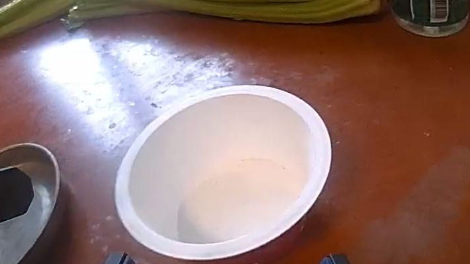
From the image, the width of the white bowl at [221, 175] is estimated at 4.2 inches.
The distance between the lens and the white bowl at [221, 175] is 9.9 inches.
